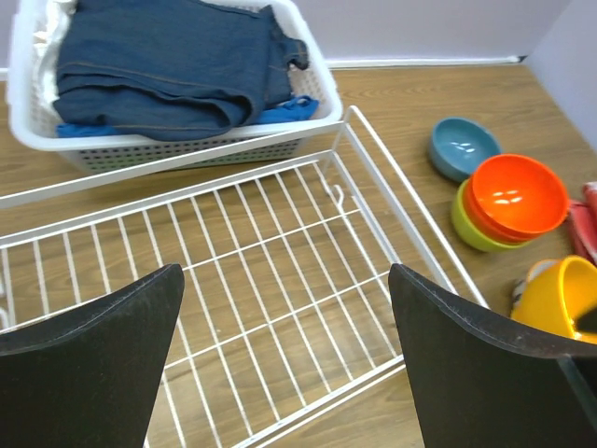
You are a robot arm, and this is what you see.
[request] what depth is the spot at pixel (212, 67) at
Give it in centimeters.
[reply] Around 42.7 cm
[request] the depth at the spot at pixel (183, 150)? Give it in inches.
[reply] Around 16.1 in
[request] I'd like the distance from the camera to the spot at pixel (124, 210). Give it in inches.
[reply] Around 15.2 in
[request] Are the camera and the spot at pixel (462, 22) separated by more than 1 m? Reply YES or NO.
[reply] NO
